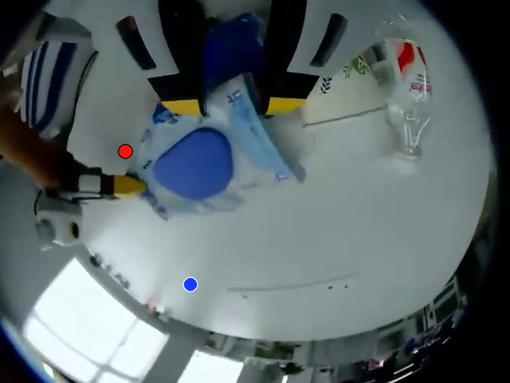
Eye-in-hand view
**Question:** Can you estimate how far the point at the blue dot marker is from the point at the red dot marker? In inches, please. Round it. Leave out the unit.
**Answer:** 15

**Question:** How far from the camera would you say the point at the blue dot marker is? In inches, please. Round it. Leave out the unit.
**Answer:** 16

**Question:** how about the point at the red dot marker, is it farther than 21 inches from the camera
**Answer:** No

